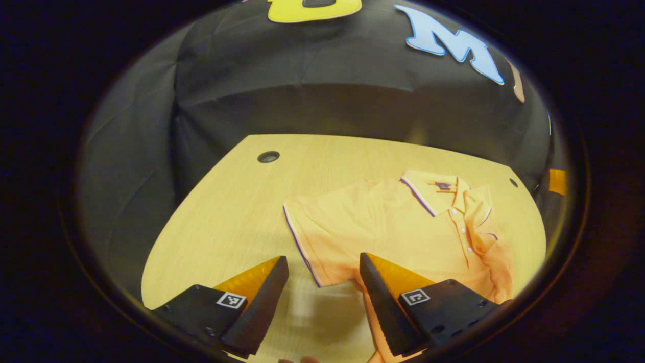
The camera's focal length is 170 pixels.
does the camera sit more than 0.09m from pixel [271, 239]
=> Yes
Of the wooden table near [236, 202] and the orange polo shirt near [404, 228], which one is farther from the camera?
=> The wooden table is farther.
